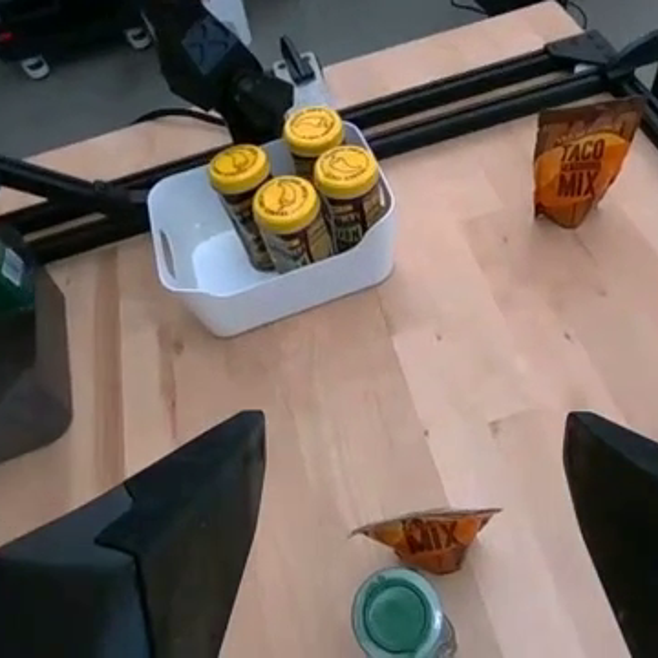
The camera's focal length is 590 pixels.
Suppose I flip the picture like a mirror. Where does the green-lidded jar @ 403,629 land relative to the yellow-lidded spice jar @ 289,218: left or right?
left
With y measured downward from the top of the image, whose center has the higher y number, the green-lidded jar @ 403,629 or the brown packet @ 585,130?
the green-lidded jar
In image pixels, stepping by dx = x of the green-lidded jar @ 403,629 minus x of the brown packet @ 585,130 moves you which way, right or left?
left
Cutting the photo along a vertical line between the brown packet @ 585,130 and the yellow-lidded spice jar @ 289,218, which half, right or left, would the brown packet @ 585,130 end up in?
right
